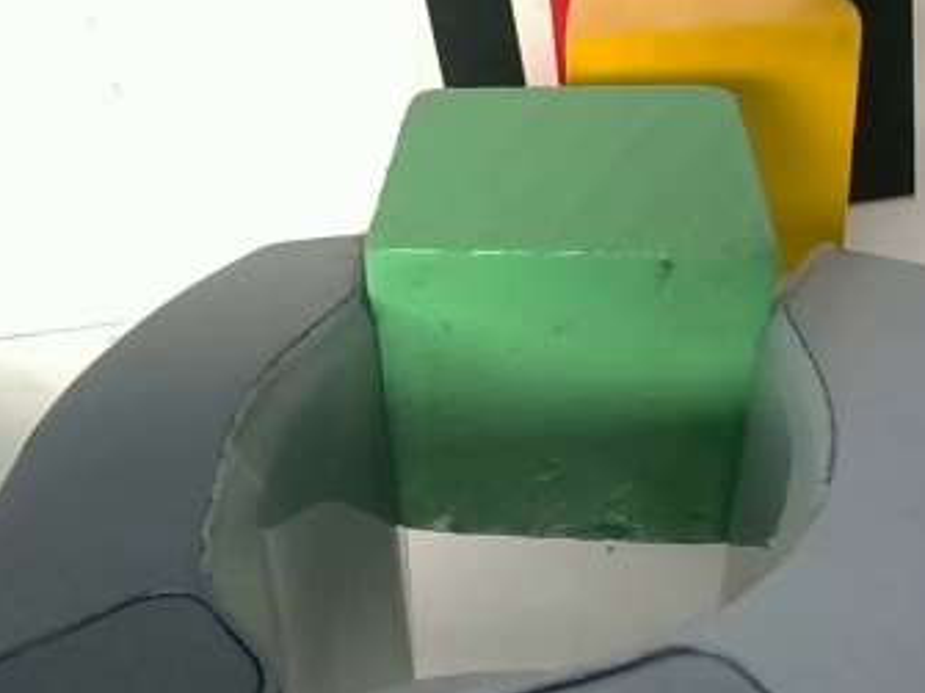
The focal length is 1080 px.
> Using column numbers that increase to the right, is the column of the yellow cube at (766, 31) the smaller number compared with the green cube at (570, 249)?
No
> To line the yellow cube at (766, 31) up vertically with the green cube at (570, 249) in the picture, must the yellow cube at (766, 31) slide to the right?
No
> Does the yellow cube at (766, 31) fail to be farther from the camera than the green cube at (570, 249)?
No
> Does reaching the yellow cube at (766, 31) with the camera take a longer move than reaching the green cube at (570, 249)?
Yes
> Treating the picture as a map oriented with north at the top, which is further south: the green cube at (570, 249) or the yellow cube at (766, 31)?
The green cube
